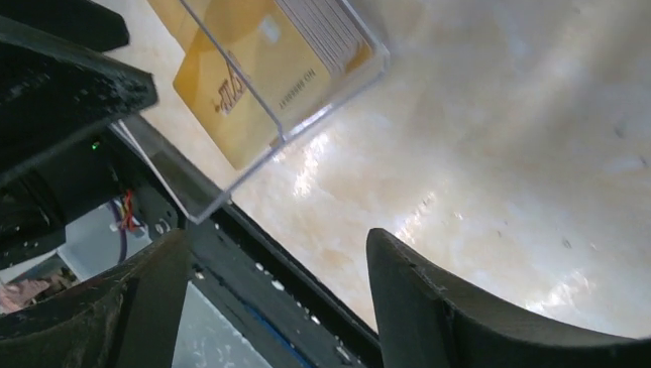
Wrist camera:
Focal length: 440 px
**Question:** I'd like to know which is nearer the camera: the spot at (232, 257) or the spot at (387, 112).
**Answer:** The spot at (387, 112) is nearer the lens.

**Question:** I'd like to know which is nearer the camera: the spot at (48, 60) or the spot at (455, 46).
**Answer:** The spot at (48, 60) is nearer the lens.

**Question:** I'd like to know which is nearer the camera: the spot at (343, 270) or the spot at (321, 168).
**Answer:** The spot at (321, 168) is nearer the lens.

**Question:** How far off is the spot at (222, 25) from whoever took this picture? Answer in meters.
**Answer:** 0.164 m.

